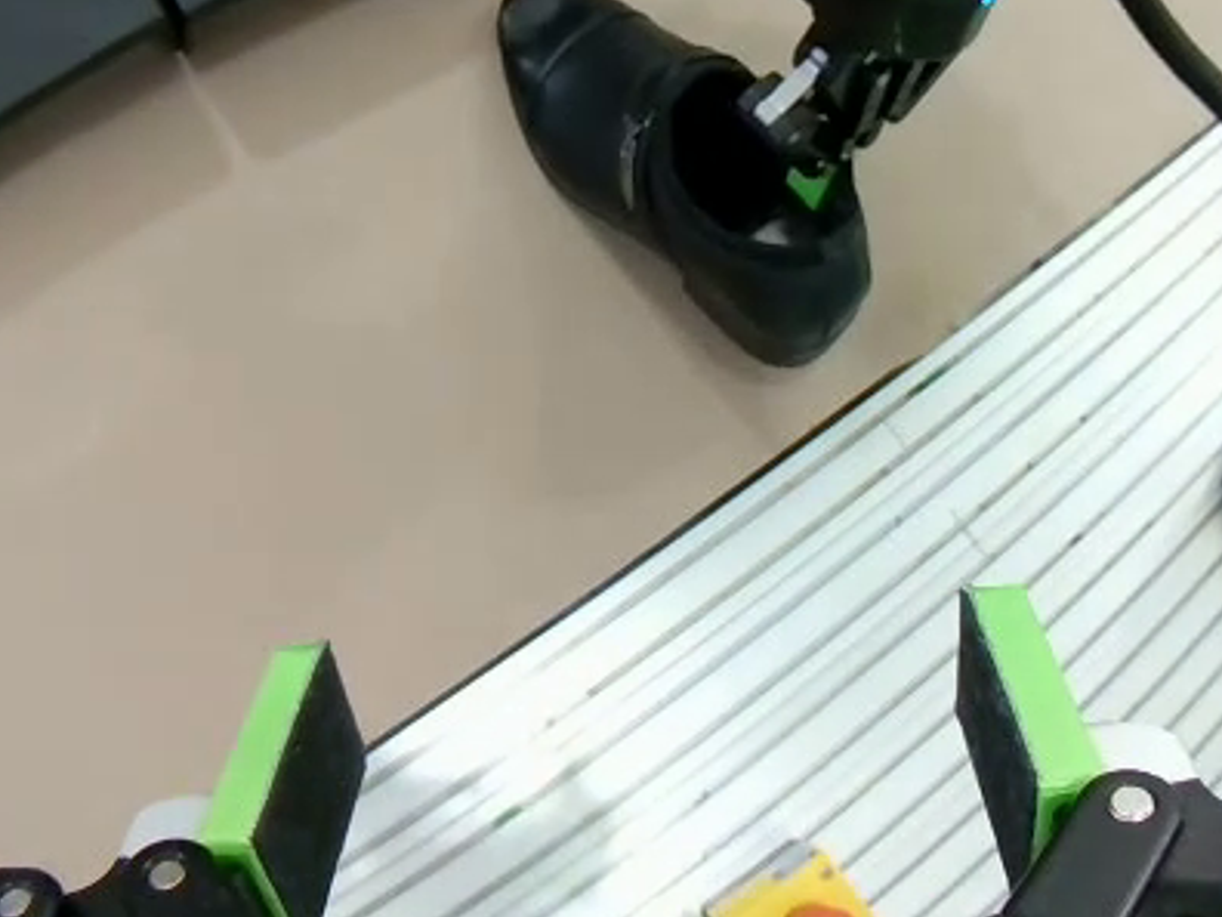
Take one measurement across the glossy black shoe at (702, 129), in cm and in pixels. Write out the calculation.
True span ≈ 9.7 cm
Opposite edges: (619, 226), (750, 74)
Apparent span = √((750 − 619)² + (226 − 74)²) = 201 px
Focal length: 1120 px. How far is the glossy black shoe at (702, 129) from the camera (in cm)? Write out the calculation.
Distance = focal length × true span ÷ apparent span = 1120 × 9.7 ÷ 201 = 54.0 cm
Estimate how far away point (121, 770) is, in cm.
45.7
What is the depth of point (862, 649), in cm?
67.9
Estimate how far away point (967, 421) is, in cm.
74.4
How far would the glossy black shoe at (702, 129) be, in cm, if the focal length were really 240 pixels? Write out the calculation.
Distance = focal length × true span ÷ apparent span = 240 × 9.7 ÷ 201 = 11.6 cm
